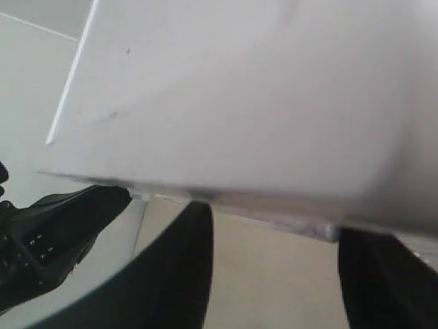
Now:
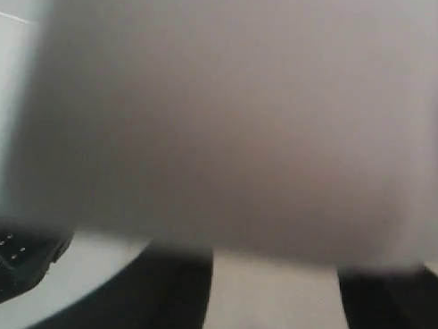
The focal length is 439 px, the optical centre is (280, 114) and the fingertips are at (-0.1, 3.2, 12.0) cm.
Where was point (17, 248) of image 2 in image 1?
[45, 248]
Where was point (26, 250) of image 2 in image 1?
[53, 251]
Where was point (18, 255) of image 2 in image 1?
[46, 254]
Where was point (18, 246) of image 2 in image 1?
[46, 246]
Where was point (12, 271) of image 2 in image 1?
[41, 270]
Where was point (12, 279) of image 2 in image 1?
[39, 278]
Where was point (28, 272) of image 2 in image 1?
[54, 271]
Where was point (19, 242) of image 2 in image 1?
[48, 242]
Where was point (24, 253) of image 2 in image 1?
[51, 253]
